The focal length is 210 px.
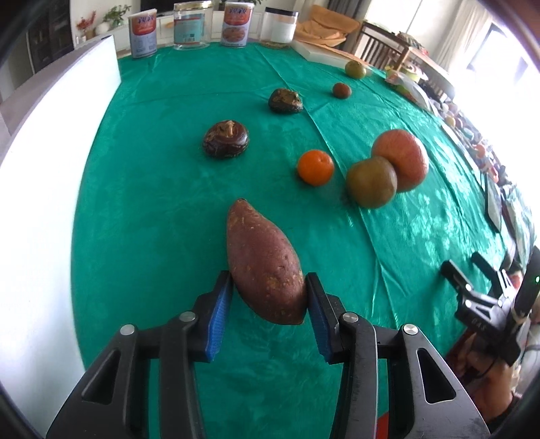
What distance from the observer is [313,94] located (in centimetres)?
27.2

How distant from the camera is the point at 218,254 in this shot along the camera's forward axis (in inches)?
5.51

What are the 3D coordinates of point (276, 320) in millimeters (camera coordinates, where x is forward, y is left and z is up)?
(99, -5, -50)

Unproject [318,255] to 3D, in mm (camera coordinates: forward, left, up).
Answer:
(152, -38, -24)

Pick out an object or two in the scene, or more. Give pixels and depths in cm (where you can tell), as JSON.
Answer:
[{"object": "big red apple", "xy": [401, 158], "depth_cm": 15.5}, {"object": "brown sweet potato", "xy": [263, 260], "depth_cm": 10.2}, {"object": "green-brown fruit", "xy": [371, 180], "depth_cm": 15.2}, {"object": "white board", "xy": [44, 188]}]

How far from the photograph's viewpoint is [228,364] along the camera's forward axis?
0.108m

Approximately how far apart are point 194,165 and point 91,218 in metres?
0.105

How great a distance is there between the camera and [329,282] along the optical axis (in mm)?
144

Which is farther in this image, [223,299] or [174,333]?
[223,299]

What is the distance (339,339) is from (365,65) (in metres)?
0.618

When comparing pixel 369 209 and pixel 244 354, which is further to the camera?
pixel 369 209

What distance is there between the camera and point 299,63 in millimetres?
339

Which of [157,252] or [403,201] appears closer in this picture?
[157,252]

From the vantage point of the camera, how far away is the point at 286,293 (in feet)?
0.311

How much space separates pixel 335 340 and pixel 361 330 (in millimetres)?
11

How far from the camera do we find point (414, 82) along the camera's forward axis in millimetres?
400

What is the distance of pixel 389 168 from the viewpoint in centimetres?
15.0

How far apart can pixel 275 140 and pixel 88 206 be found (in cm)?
19.3
